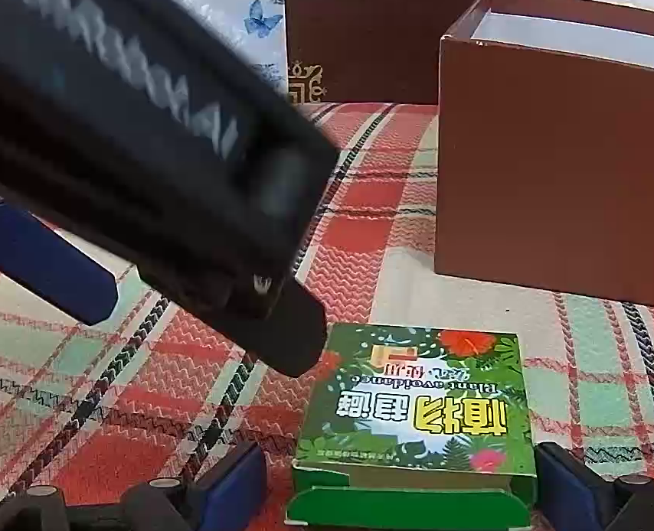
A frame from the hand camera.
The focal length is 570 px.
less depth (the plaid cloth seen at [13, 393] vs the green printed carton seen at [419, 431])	the green printed carton
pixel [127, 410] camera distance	18.7 cm
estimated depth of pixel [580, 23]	32.1 cm
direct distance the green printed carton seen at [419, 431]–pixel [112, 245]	8.0 cm
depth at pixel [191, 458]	16.6 cm
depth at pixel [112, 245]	7.7 cm
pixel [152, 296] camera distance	25.1 cm
